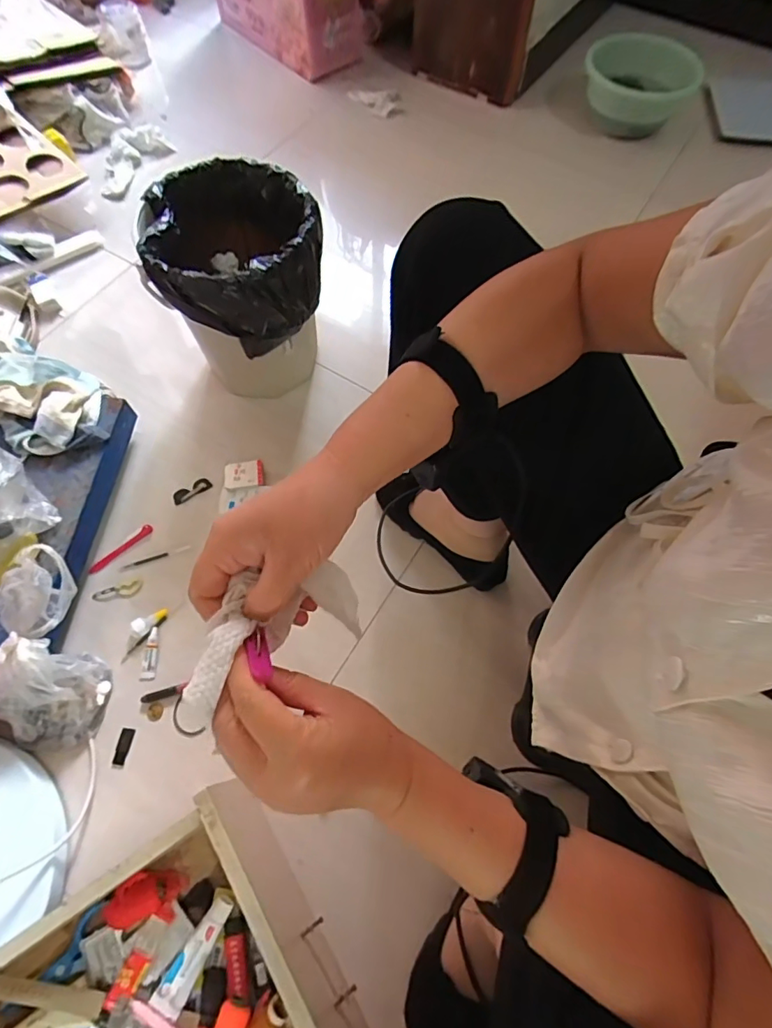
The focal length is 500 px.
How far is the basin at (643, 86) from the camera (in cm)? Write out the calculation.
Edges: (584, 74), (704, 74)
Real span across the view ≈ 26.5 cm
Apparent span = 704 − 584 = 120 px
Depth = focal length × real span ÷ apparent span = 500 × 26.5 ÷ 120 = 110.4 cm
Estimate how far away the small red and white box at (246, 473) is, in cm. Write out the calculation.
Edges: (223, 478), (264, 472)
Real span across the view ≈ 6.6 cm
Apparent span = √((264 − 223)² + (478 − 472)²) = 41 px
Depth = focal length × real span ÷ apparent span = 500 × 6.6 ÷ 41 = 80.5 cm
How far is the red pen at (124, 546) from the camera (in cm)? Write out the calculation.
Edges: (89, 574), (152, 526)
Real span across the view ≈ 12.0 cm
Apparent span = √((152 − 89)² + (574 − 526)²) = 79 px
Depth = focal length × real span ÷ apparent span = 500 × 12.0 ÷ 79 = 75.9 cm
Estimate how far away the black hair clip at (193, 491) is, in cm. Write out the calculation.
Edges: (173, 502), (210, 481)
Real span across the view ≈ 6.8 cm
Apparent span = √((210 − 173)² + (502 − 481)²) = 43 px
Depth = focal length × real span ÷ apparent span = 500 × 6.8 ÷ 43 = 79.1 cm
